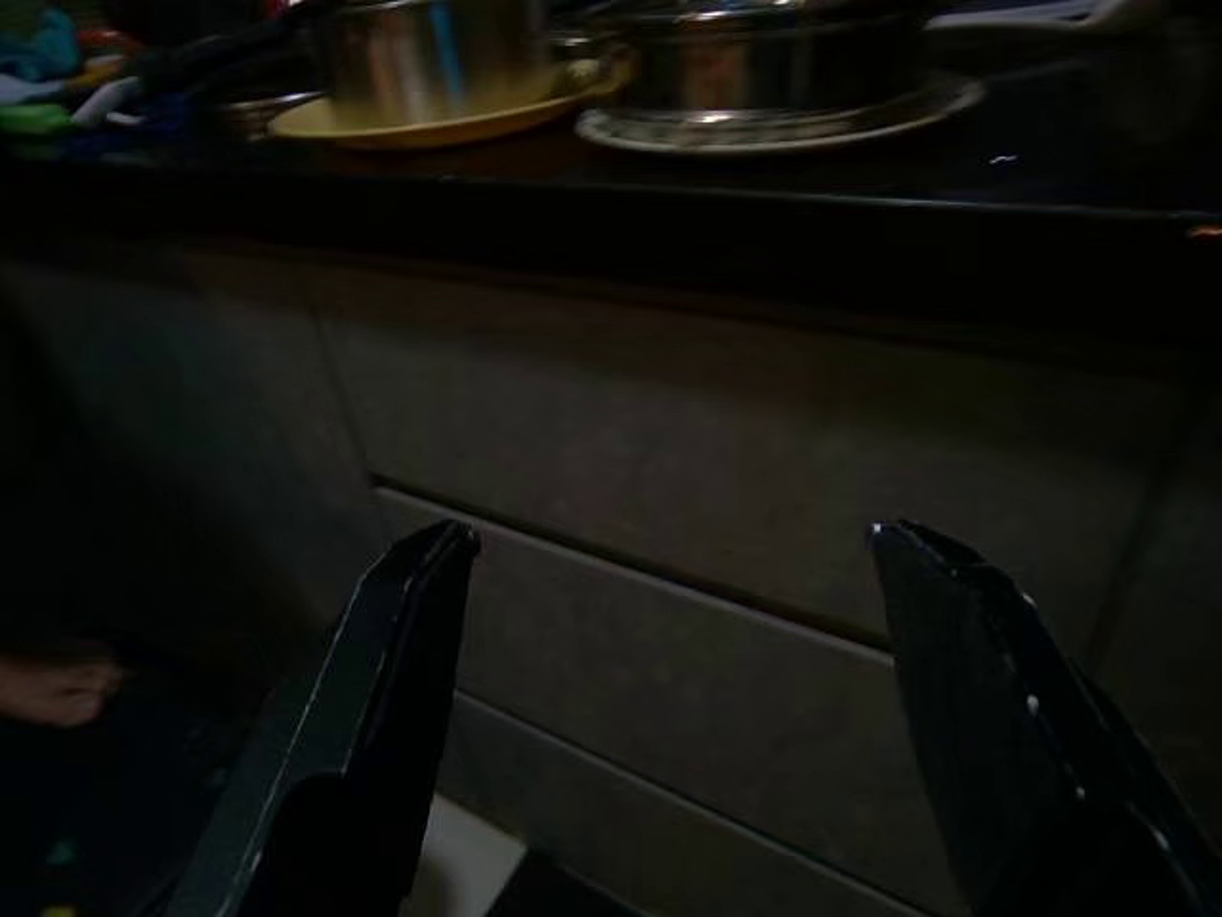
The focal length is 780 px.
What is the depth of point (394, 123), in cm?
43.3
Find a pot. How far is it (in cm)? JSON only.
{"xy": [405, 62], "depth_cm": 41.8}
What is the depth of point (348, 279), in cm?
47.1
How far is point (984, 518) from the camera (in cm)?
32.9
